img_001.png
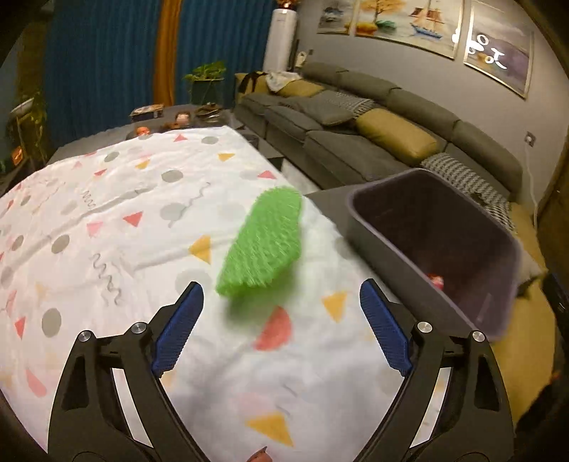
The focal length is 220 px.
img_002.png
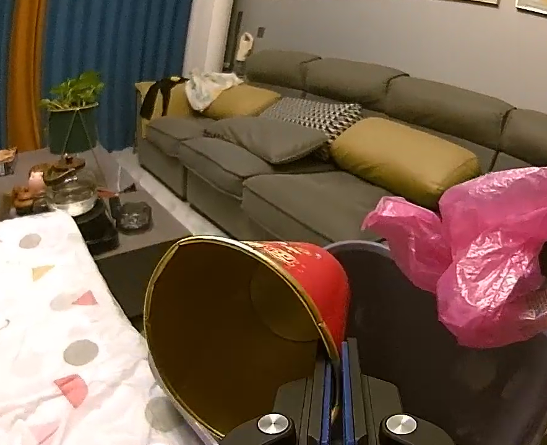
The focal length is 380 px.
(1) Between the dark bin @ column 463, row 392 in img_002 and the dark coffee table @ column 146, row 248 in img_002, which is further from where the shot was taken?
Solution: the dark coffee table
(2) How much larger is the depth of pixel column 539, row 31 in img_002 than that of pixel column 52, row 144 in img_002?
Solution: That's about 0.172 m.
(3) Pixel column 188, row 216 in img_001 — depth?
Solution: Roughly 0.223 m from the viewpoint.
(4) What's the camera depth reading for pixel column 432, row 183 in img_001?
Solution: That's 0.301 m.
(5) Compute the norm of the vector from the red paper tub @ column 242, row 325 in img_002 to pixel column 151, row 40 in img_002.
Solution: It comes to 3.265 m.
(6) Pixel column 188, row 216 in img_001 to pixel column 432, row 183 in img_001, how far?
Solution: Straight line: 0.374 m.
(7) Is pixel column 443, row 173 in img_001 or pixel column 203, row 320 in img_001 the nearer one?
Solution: Pixel column 203, row 320 in img_001 is the nearer one.
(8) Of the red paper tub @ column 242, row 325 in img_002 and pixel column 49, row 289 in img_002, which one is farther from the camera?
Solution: Pixel column 49, row 289 in img_002 is further away.
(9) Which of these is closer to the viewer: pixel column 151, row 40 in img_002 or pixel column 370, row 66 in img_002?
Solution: Pixel column 370, row 66 in img_002, I think.
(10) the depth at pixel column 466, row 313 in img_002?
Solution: I'd estimate 0.130 m.
